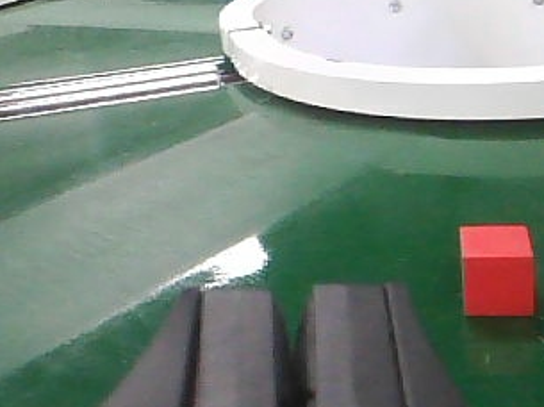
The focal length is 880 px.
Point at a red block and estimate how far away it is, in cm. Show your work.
Location: (496, 250)
Edges: (497, 225), (497, 315)
Size in pixels = 315 − 225 = 90 px
Actual size ≈ 4.7 cm
Distance = focal length × actual size ÷ size in pixels = 880 × 4.7 ÷ 90 = 46.0 cm
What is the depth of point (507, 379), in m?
0.405
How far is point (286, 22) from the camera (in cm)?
117.2
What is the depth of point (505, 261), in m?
0.441
